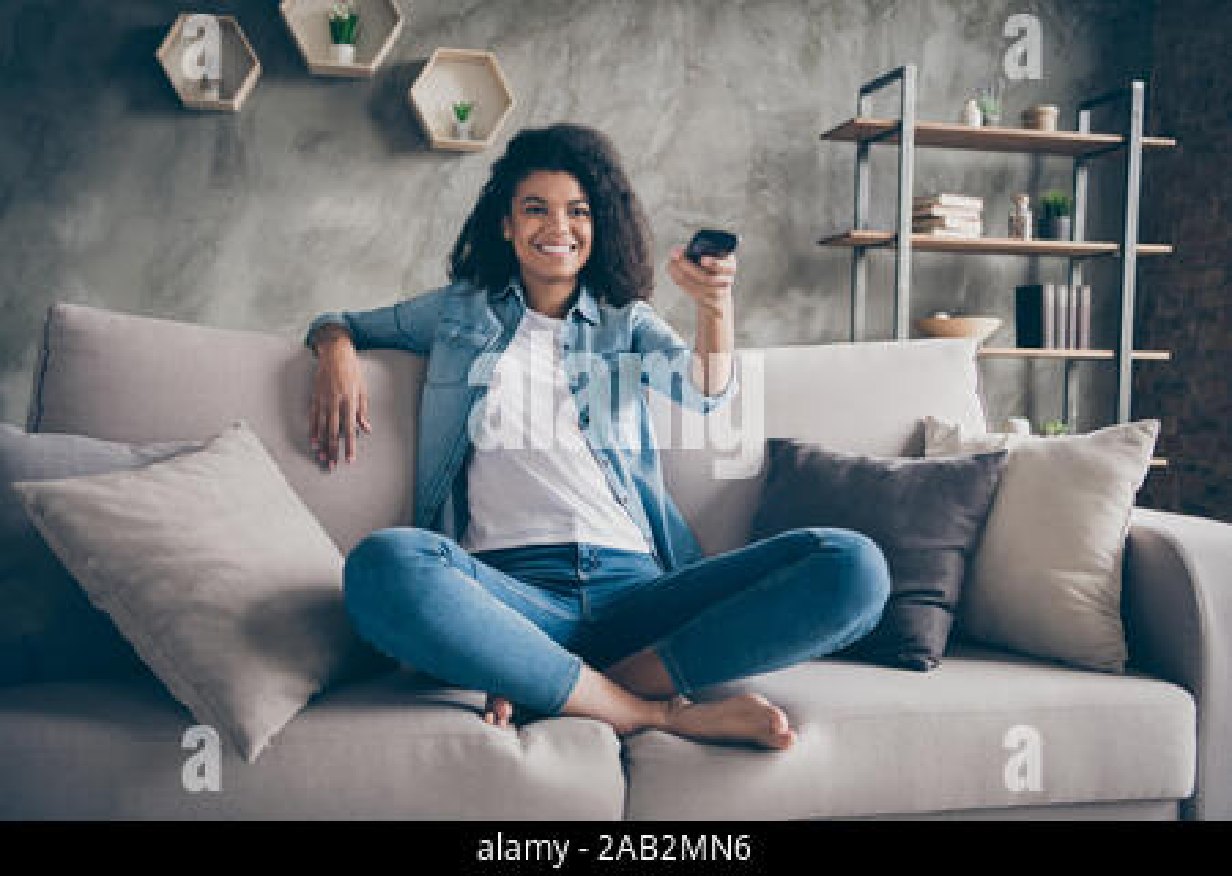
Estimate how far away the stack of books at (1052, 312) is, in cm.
351.2
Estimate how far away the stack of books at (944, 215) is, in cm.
342.4
